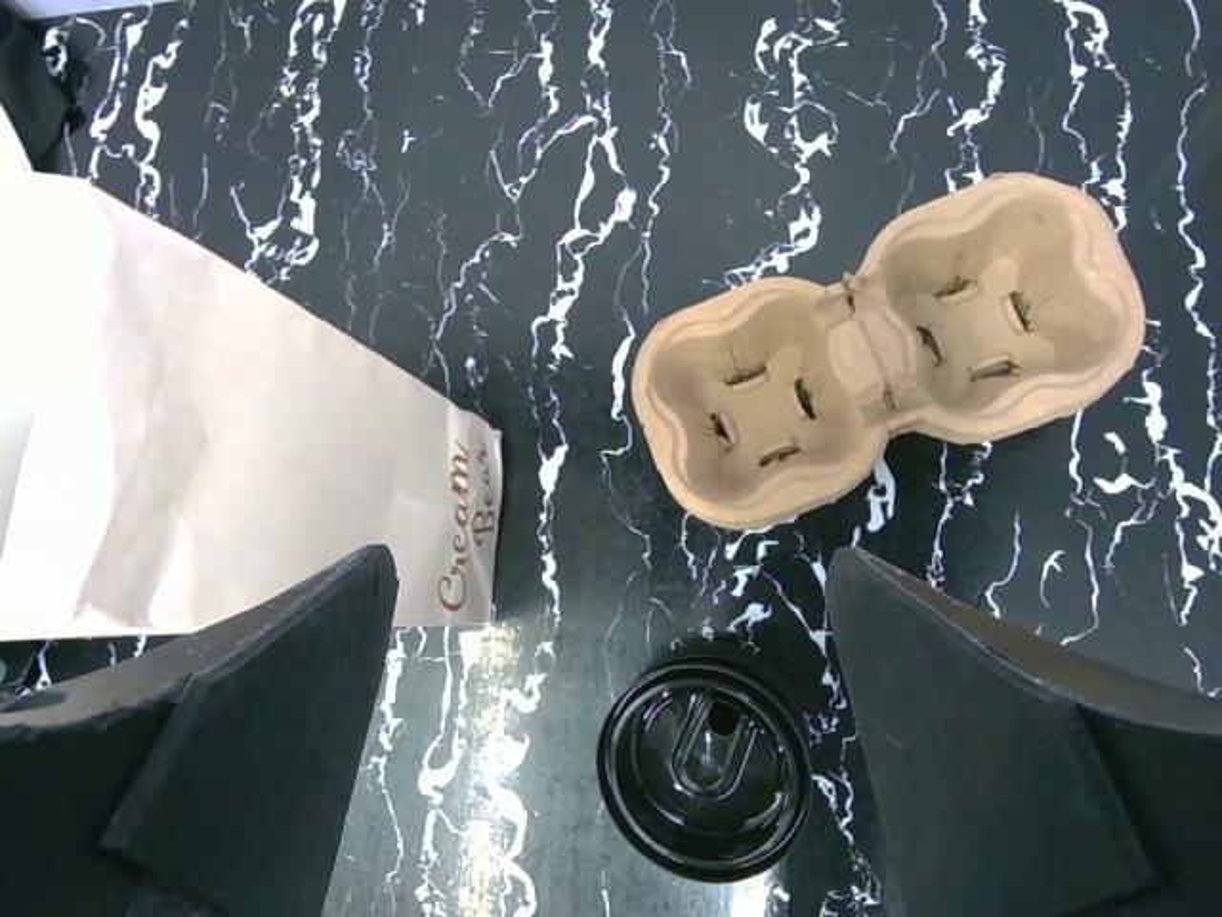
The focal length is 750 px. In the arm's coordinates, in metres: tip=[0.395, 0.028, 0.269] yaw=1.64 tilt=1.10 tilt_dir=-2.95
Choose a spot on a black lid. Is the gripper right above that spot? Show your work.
Black lid: pixel (701, 749)
Spot straight below the gripper: (731, 605)
Gap right in the picture ≈ -0.008 m
Gap up in the picture ≈ -0.064 m
Picture right, in the arm's axes = (cos(yaw), sin(yaw)) = (cos(1.64), sin(1.64)) = (-0.069, 0.998)
Picture up, in the arm's axes = (-sin(yaw), cos(yaw)) = (-0.998, -0.069)
Move = gap right * picture right + gap up * picture up = -0.008 * (-0.069, 0.998) + (-0.064) * (-0.998, -0.069) = (0.064, -0.004) m
Target = tip + move = (0.395, 0.028) + (0.064, -0.004) = (0.459, 0.024) m
Length of the move = sqrt(0.064^2 + (-0.004)^2) = 0.064 m
Lined up (within 0.02 m)? 0.064 >= 0.02, so no
